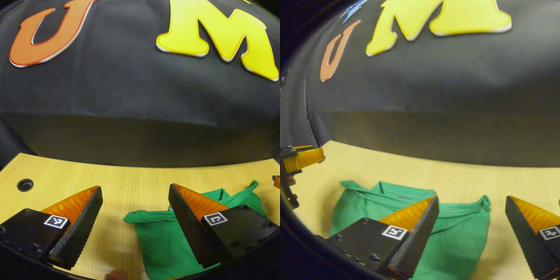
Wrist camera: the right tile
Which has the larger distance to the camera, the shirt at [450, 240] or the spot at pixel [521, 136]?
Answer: the spot at pixel [521, 136]
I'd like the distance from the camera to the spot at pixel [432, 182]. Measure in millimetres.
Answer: approximately 319 millimetres
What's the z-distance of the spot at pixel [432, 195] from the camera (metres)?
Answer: approximately 0.276 metres
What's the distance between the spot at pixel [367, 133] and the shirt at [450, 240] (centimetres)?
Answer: approximately 38.6 centimetres
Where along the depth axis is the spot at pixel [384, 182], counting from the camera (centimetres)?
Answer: approximately 33.8 centimetres
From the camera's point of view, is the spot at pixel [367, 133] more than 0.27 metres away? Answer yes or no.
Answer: yes
